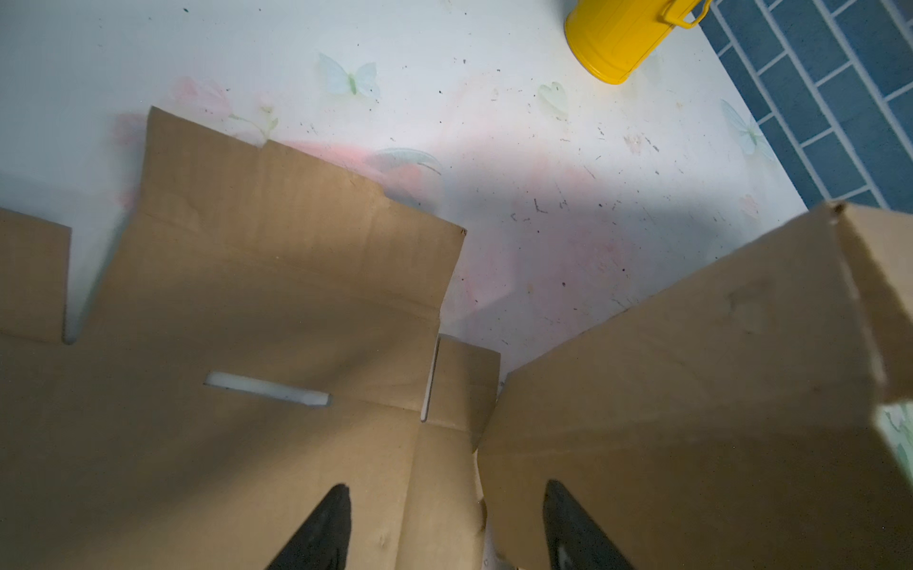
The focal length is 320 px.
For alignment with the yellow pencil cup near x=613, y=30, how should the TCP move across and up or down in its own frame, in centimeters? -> 17.0 cm right, 17.7 cm up.
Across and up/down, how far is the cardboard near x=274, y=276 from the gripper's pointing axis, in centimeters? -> 8.9 cm left, 2.6 cm up.
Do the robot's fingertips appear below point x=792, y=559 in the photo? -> No.
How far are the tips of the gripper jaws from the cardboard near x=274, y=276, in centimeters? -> 13.8 cm.
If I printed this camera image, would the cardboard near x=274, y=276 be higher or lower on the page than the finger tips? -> Higher.
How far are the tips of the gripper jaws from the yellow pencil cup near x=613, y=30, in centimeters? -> 41.1 cm.
